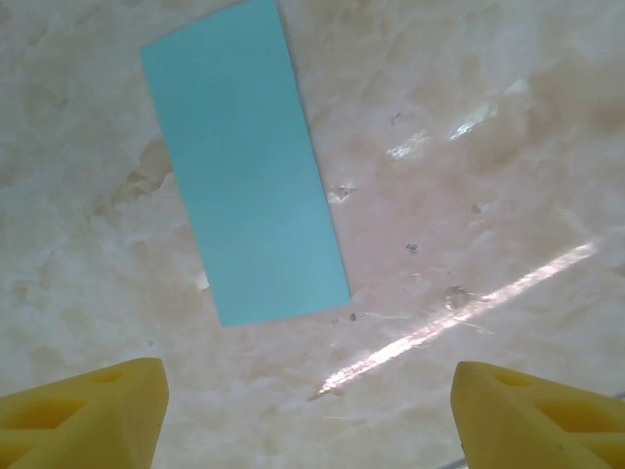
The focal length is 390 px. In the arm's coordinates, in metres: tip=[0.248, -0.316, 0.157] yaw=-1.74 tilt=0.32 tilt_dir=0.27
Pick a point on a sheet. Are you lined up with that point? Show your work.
Sheet: at (244, 166)
Where the gripper would land: (342, 250)
Gap right in the picture: about -0.064 m
Gap up in the picture: about 0.053 m
Picture right, in the arm's axes = (cos(yaw), sin(yaw)) = (cos(-1.74), sin(-1.74)) = (-0.168, -0.986)
Picture up, in the arm's axes = (-sin(yaw), cos(yaw)) = (0.986, -0.168)
Move = gap right * picture right + gap up * picture up = -0.064 * (-0.168, -0.986) + 0.053 * (0.986, -0.168) = (0.063, 0.054) m
Goal = tip + move = (0.248, -0.316) + (0.063, 0.054) = (0.311, -0.262) m
Length of the move = sqrt(0.063^2 + 0.054^2) = 0.083 m
Lined up (within 0.02 m)? 0.083 >= 0.02, so no
